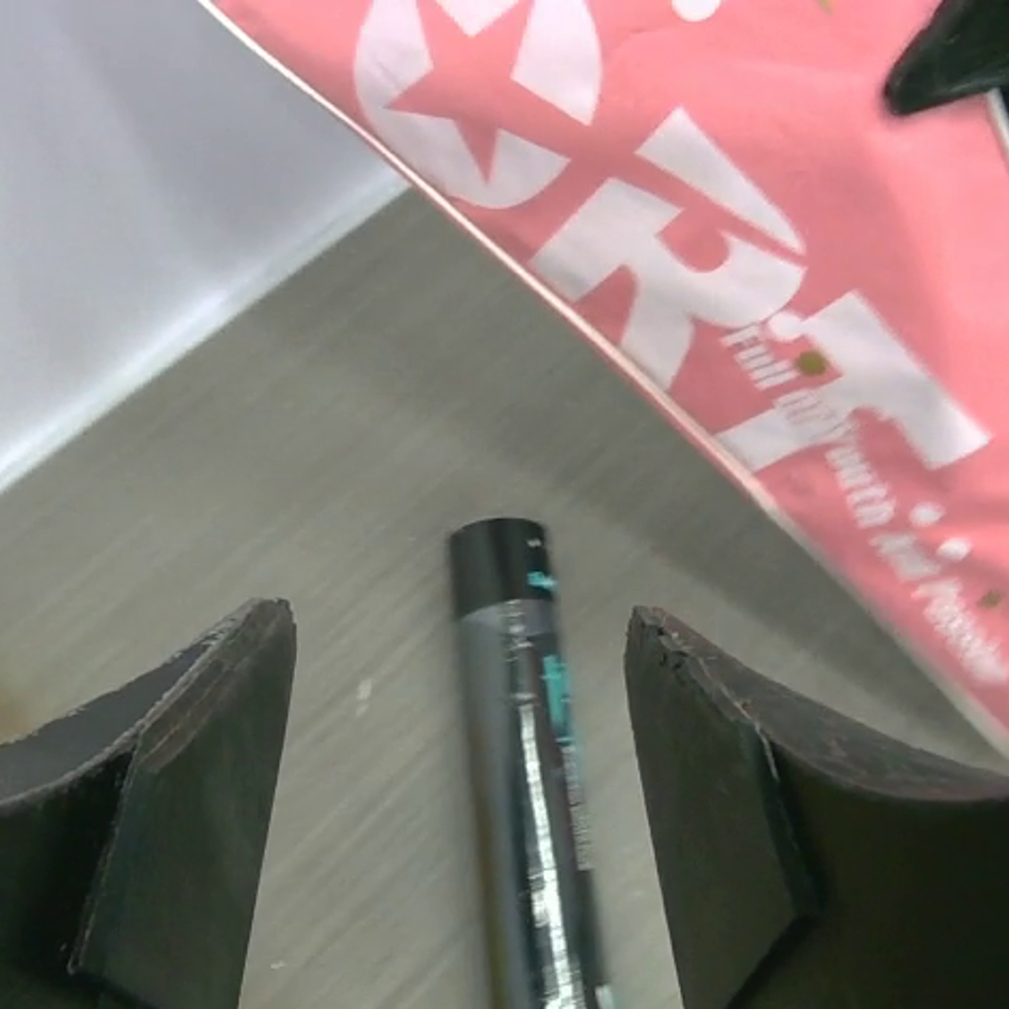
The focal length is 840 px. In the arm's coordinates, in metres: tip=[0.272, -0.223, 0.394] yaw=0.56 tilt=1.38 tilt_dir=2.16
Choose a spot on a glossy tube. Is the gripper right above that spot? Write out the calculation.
Glossy tube: pixel (549, 980)
Going straight down, the gripper lands at: (554, 853)
Gap right in the picture ≈ -0.005 m
Gap up in the picture ≈ -0.057 m
Picture right, in the arm's axes = (cos(yaw), sin(yaw)) = (cos(0.56), sin(0.56)) = (0.847, 0.531)
Picture up, in the arm's axes = (-sin(yaw), cos(yaw)) = (-0.531, 0.847)
Move = gap right × picture right + gap up × picture up = -0.005 × (0.847, 0.531) + (-0.057) × (-0.531, 0.847) = (0.026, -0.051) m
Goal = tip + move = (0.272, -0.223) + (0.026, -0.051) = (0.298, -0.274) m
Distance to move = √(0.026² + (-0.051)²) = 0.057 m
Lined up (within 0.02 m)? 0.057 ≥ 0.02, so no
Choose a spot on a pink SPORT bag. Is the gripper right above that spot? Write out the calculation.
Pink SPORT bag: pixel (828, 278)
Going straight down, the gripper lands at: (554, 853)
Gap right in the picture ≈ 0.117 m
Gap up in the picture ≈ 0.162 m
Picture right, in the arm's axes = (cos(yaw), sin(yaw)) = (cos(0.56), sin(0.56)) = (0.847, 0.531)
Picture up, in the arm's axes = (-sin(yaw), cos(yaw)) = (-0.531, 0.847)
Move = gap right × picture right + gap up × picture up = 0.117 × (0.847, 0.531) + 0.162 × (-0.531, 0.847) = (0.013, 0.199) m
Goal = tip + move = (0.272, -0.223) + (0.013, 0.199) = (0.285, -0.024) m
Distance to move = √(0.013² + 0.199²) = 0.199 m
Lined up (within 0.02 m)? 0.199 ≥ 0.02, so no
